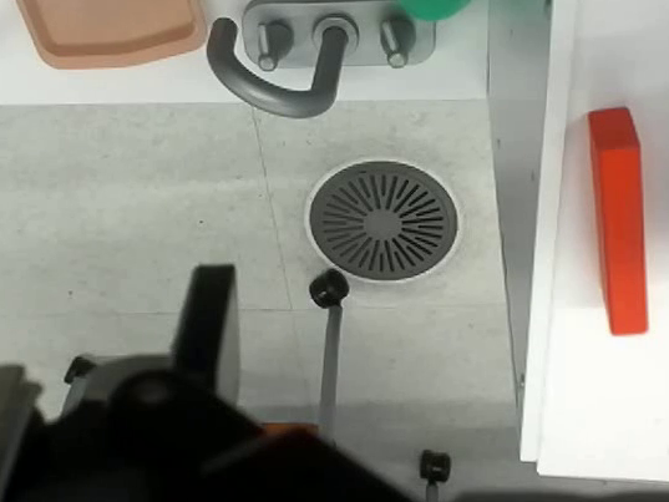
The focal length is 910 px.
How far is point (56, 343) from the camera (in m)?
1.707
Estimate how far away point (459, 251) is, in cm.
141.6
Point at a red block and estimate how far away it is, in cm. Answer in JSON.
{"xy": [617, 151], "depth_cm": 33.1}
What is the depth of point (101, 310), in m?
1.643
